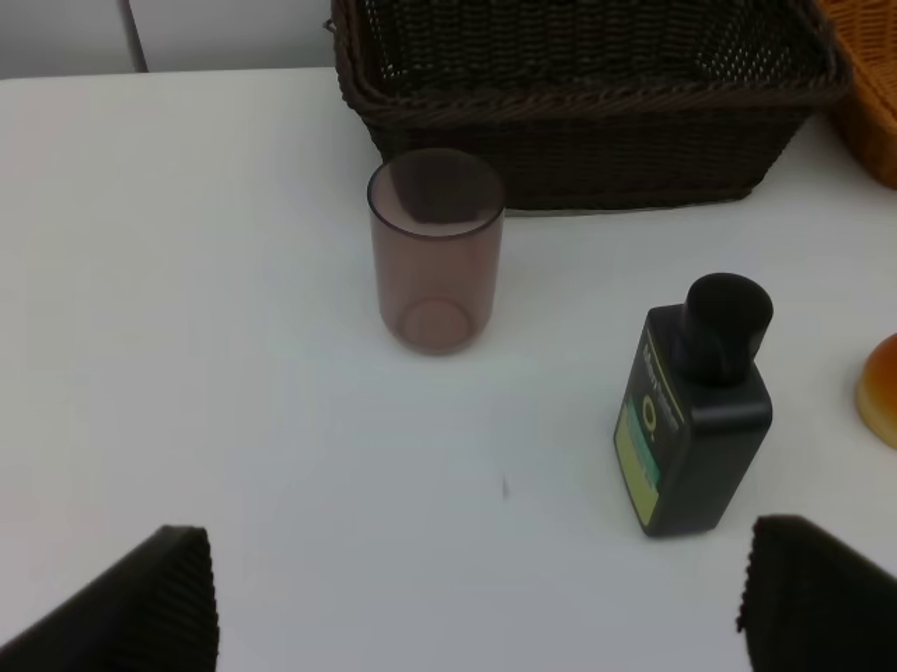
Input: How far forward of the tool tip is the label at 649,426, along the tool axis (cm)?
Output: roughly 22.8 centimeters
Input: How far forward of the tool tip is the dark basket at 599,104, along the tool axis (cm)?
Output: roughly 37.4 centimeters
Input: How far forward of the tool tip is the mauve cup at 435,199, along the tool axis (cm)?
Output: roughly 32.9 centimeters
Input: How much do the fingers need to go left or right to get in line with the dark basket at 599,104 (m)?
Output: 0.077 meters to the right
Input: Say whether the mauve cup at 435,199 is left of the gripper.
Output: yes
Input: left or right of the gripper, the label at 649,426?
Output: right
